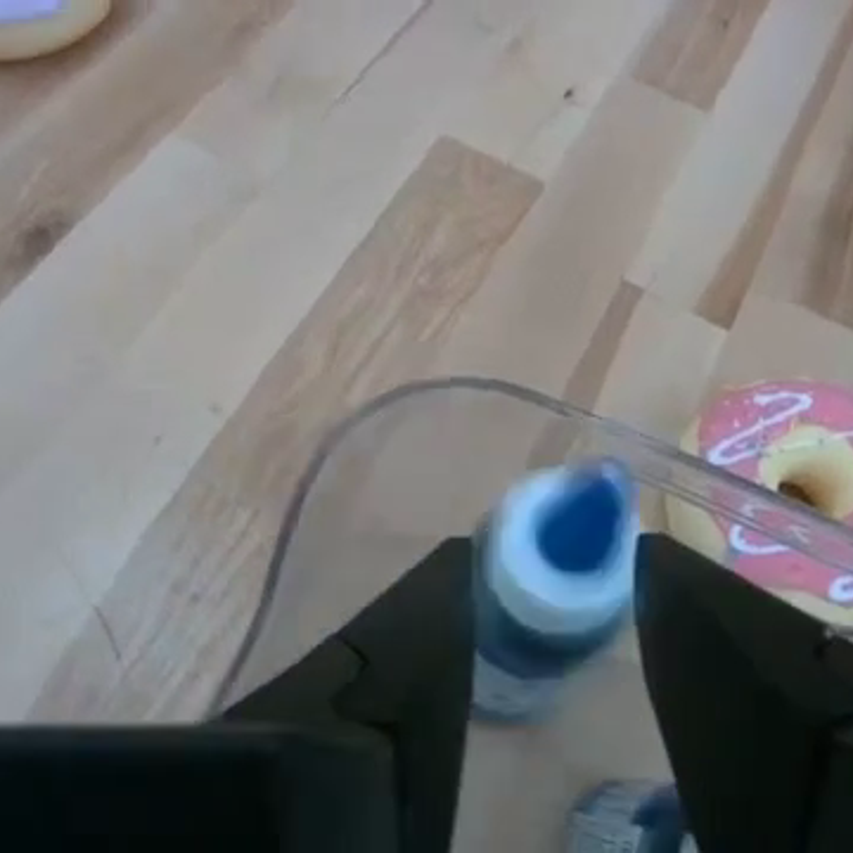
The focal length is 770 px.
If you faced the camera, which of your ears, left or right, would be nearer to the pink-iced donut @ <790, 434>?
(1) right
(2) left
(2)
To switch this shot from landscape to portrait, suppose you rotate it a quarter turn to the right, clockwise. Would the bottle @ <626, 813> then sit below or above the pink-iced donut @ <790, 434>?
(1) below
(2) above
(2)
